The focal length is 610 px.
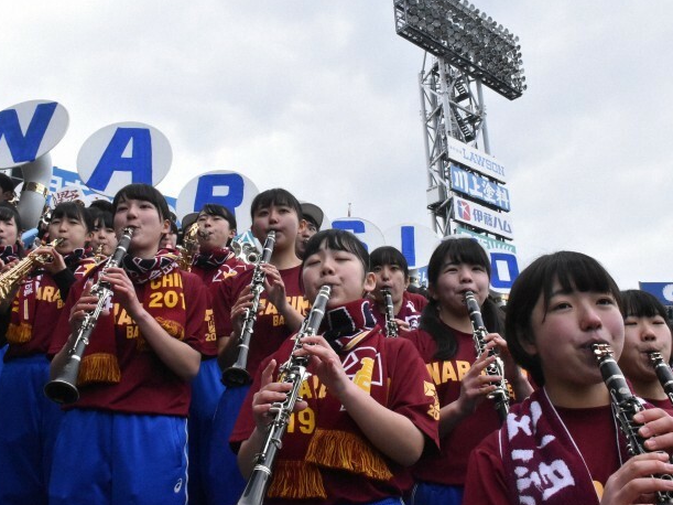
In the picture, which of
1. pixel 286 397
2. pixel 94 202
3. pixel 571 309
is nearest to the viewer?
pixel 571 309

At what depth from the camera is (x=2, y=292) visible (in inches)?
161

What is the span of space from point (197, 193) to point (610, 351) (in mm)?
6312

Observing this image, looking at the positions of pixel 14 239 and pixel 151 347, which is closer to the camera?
pixel 151 347

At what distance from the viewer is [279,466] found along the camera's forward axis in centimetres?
234

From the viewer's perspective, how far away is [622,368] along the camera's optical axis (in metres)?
2.91

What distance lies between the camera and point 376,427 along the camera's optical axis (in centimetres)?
220

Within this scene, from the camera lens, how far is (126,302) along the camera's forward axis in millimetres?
3129

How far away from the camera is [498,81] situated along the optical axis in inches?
1310

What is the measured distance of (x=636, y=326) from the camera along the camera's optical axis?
298 centimetres

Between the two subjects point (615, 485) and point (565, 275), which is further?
point (565, 275)

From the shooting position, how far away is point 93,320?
3118 millimetres

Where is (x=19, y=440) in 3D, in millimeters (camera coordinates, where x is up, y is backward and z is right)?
(-1154, -3792, -1945)

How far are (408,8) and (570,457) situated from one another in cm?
3143

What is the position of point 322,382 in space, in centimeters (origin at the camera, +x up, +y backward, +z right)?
(-51, -239, -6)

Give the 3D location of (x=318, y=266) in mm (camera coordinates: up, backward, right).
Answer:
(-66, -2904, -83)

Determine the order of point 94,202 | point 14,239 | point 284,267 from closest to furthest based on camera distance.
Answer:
point 284,267, point 14,239, point 94,202

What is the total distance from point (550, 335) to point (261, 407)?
1023 millimetres

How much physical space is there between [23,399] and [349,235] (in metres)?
2.44

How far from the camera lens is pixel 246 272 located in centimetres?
415

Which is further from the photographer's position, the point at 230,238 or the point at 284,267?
the point at 230,238

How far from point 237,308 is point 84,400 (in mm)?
940

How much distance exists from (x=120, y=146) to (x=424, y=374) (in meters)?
5.20
